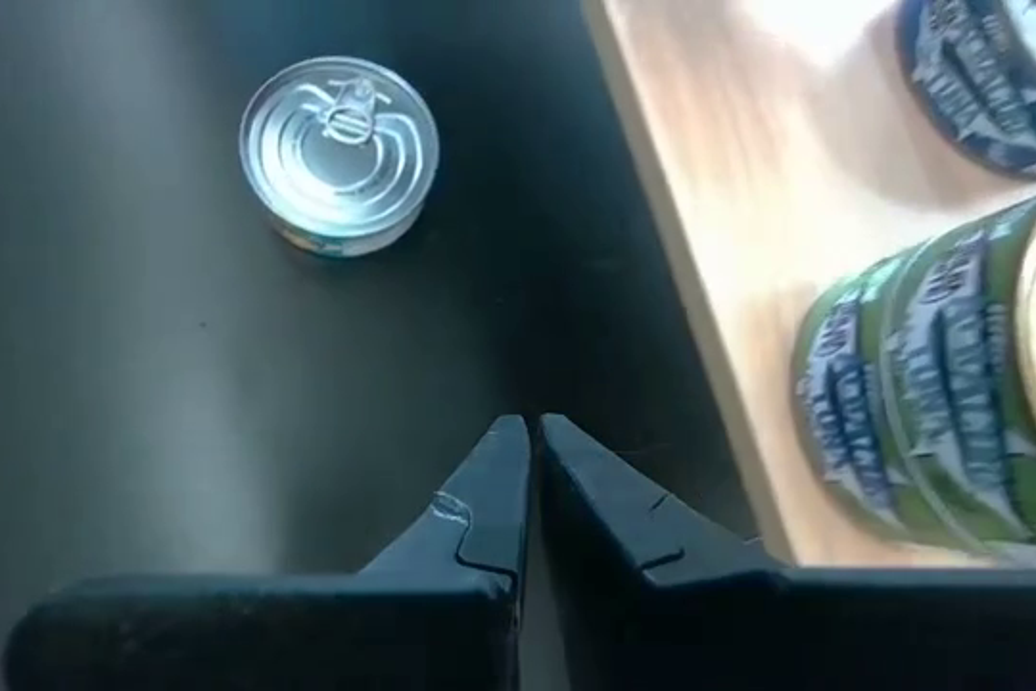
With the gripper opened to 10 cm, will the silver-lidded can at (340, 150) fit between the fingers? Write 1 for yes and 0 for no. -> 1
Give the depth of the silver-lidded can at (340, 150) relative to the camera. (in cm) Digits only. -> 28.0
